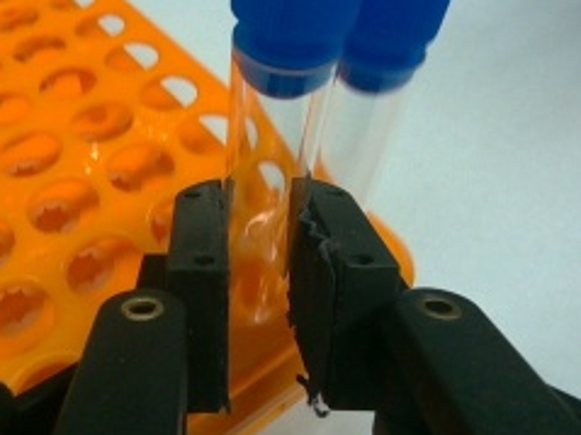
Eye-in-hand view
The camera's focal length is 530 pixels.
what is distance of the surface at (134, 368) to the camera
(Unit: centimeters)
5.9 centimeters

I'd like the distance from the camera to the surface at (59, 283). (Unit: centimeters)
11.2 centimeters

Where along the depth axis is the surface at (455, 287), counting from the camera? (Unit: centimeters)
18.2 centimeters

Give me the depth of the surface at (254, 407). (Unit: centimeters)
9.3 centimeters

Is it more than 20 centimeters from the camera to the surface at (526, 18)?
Yes

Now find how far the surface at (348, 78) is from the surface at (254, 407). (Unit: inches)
2.3 inches

